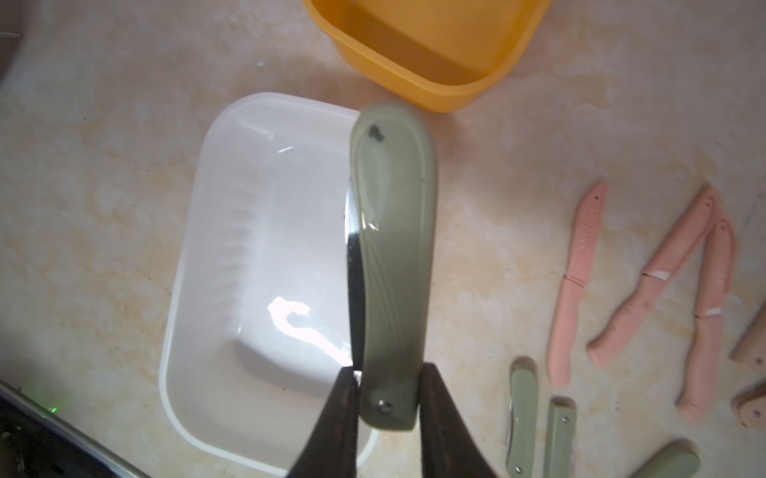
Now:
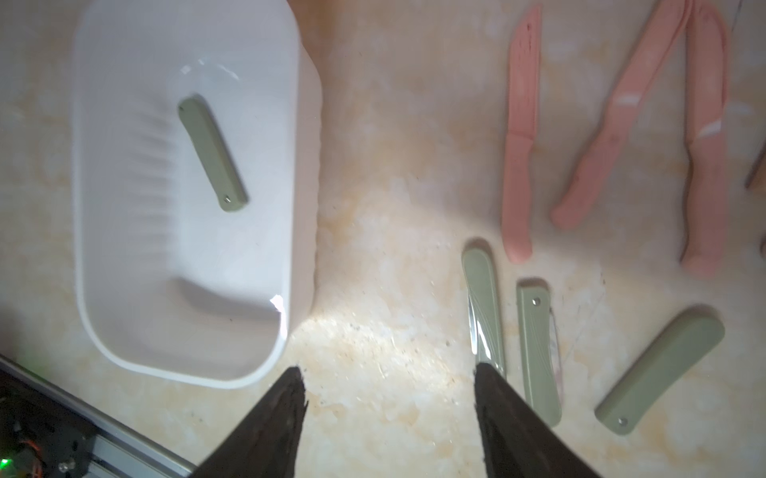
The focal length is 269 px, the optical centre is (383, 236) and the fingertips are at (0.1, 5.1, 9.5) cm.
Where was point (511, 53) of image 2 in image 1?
[578, 214]
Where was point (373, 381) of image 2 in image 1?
[412, 463]
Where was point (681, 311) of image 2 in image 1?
[670, 441]
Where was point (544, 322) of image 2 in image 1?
[569, 437]
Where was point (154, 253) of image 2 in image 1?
[221, 317]
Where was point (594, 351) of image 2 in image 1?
[601, 463]
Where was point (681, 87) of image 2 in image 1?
[698, 274]
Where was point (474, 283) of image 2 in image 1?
[519, 396]
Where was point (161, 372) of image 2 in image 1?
[223, 453]
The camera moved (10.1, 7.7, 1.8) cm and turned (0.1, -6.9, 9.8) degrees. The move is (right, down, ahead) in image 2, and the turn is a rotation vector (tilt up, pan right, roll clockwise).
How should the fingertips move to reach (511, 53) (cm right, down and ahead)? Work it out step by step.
Same point in image 1: (578, 214)
Lens distortion: small, but non-square pixels can throw off triangulation
Estimated depth ≈ 19.9 cm
Right of the camera ≈ 9.5 cm
Down from the camera ≈ -12.6 cm
From the fingertips = (right, down, depth) - fingertips = (9.5, -12.6, 19.9) - (0.1, 5.1, 9.5) = (9.4, -17.7, 10.4) cm
Would the fingertips close on that exact spot? no
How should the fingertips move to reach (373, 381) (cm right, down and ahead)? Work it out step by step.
Same point in image 1: (412, 463)
Lens distortion: small
Corrected for the turn = (412, 463) rotated by (-0.1, 6.9, -9.8) degrees = (485, 459)
Parallax in x = 485 - 373 = 112 px
Pixels from centre = 485 - 383 = 102 px
Depth = (focal length × move right - pixels from centre × move ahead) / parallax = (269 × 10.1 - 102 × 1.8) / 112 = (2716.9 - 183.6) / 112 = 2533.3 / 112 = 22.6 cm
Right of the camera ≈ -0.9 cm
Down from the camera ≈ 11.4 cm
From the fingertips = (right, down, depth) - fingertips = (-0.9, 11.4, 22.6) - (0.1, 5.1, 9.5) = (-1.0, 6.3, 13.1) cm
Would the fingertips close on that exact spot? no
